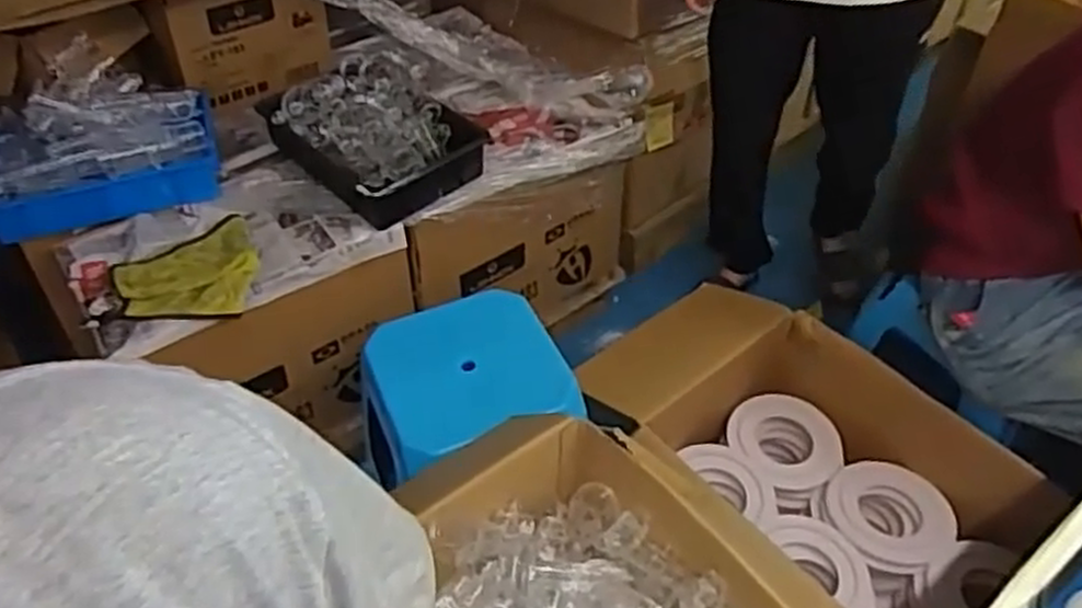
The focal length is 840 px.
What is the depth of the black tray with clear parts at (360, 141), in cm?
166.3
